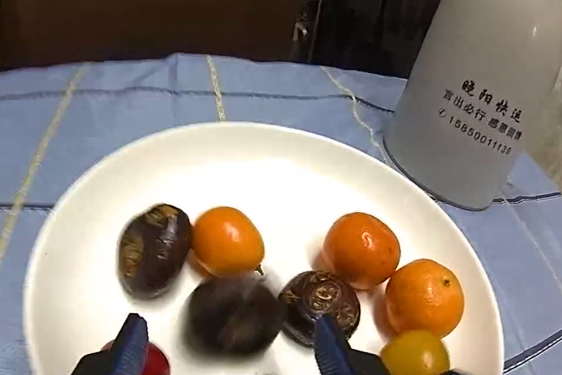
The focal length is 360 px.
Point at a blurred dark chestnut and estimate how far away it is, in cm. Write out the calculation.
Pixel: (235, 315)
Endpoints: (185, 315), (284, 315)
Size in the image = 284 - 185 = 99 px
True size: about 4.4 cm
Distance from the camera = focal length * true size / size in the image = 360 * 4.4 / 99 = 16.0 cm
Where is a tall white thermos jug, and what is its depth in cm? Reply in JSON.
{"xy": [481, 81], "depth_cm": 21.7}
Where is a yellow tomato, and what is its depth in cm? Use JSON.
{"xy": [414, 356], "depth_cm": 13.8}
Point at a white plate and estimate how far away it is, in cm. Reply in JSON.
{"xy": [294, 145], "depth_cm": 25.6}
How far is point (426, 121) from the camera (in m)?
0.275
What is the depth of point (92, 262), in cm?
17.7
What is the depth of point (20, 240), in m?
0.200
